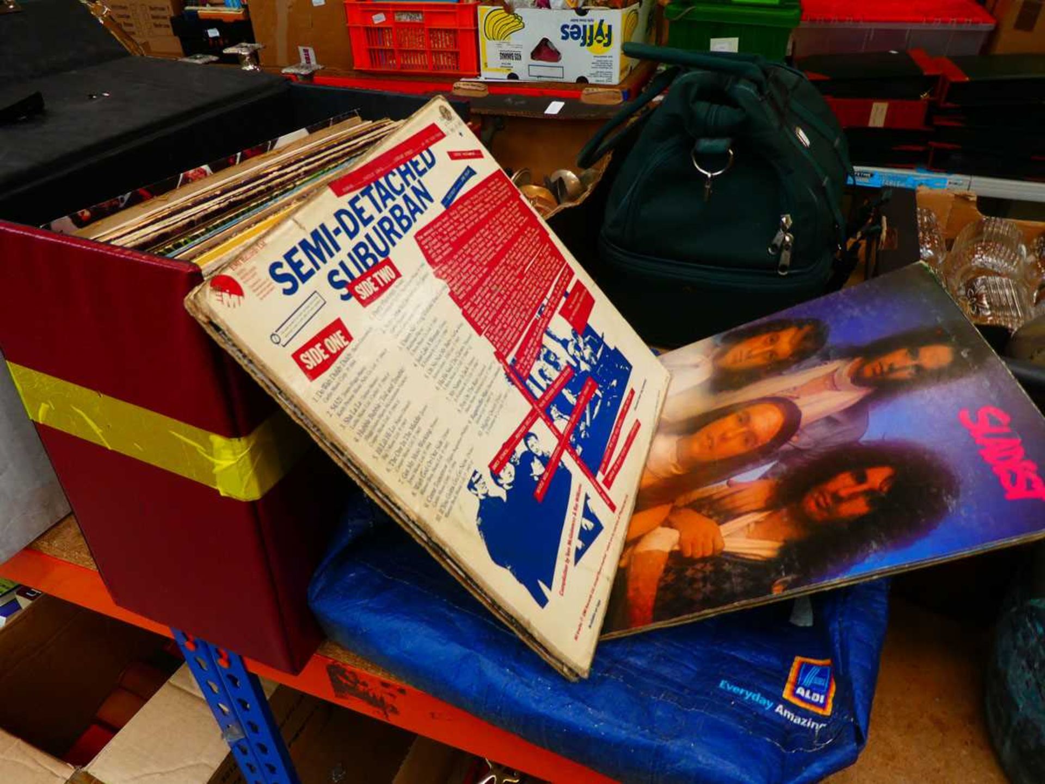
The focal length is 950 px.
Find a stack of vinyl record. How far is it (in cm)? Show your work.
Location: (227, 195)
Edge pixels: (51, 229), (396, 126)
Apparent size = √((396 − 51)² + (229 − 126)²) = 360 px
True size ≈ 28.0 cm
Distance = focal length × true size ÷ apparent size = 950 × 28.0 ÷ 360 = 73.9 cm
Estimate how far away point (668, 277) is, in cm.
106.7
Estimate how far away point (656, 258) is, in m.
1.078
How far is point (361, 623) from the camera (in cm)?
73.0
